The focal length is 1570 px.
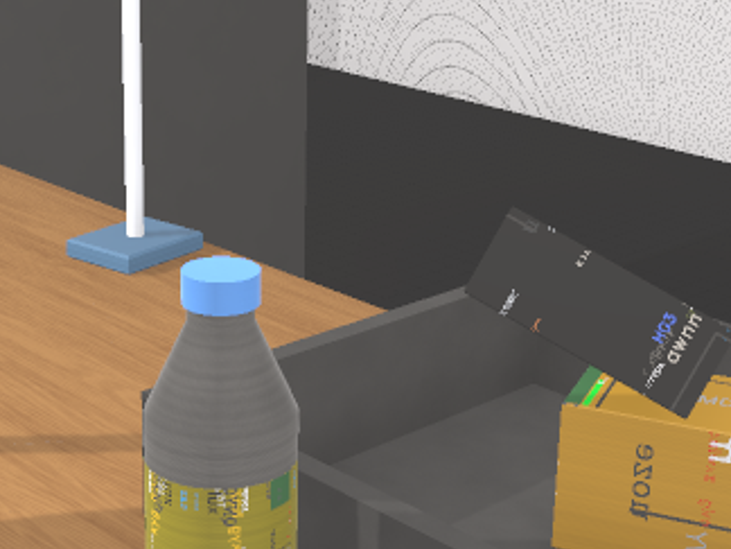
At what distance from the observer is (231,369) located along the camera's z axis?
58.3 centimetres

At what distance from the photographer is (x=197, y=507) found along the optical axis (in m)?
0.589

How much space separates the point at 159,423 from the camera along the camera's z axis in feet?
1.933

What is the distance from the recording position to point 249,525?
0.594 metres

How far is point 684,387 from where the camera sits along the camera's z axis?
0.649 meters
